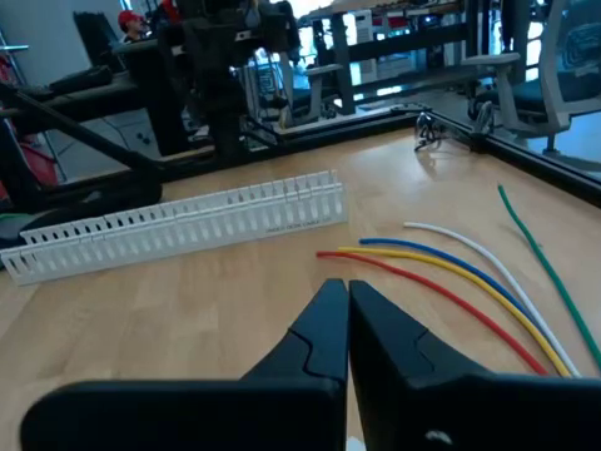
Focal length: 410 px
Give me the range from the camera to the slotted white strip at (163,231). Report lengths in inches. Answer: 18.1
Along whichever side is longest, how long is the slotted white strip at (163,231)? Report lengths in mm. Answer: 393
